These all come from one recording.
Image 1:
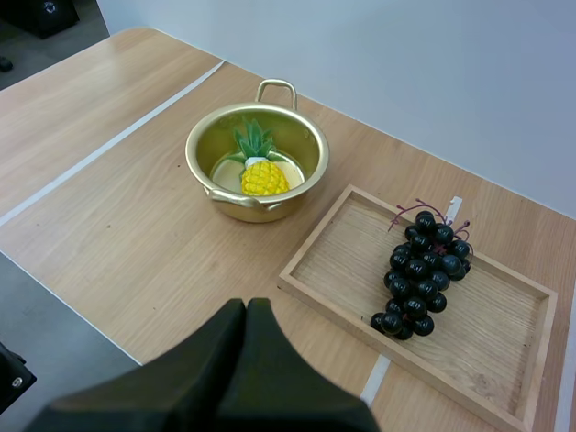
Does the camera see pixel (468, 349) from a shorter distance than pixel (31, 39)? Yes.
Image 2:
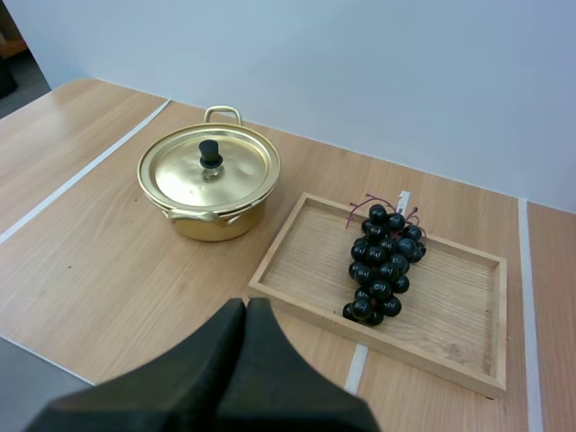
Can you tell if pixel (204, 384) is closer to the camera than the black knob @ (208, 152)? Yes.
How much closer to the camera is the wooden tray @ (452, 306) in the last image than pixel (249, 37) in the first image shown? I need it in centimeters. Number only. 18.4
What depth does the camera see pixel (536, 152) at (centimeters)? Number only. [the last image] 46.9
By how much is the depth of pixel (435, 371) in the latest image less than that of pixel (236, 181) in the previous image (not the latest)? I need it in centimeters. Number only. 12.8
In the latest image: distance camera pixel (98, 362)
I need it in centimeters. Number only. 33.9
